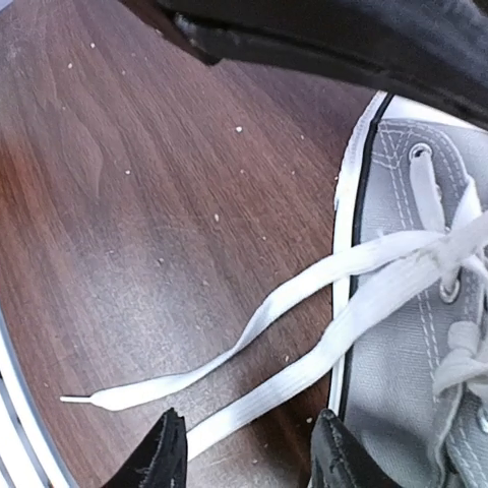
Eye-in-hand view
fingers to the sneaker at (436,268) forward along the approach axis - 2.4 cm
TCP centering move for the sneaker at (436,268) - right by 6.0 cm; up by 4.0 cm
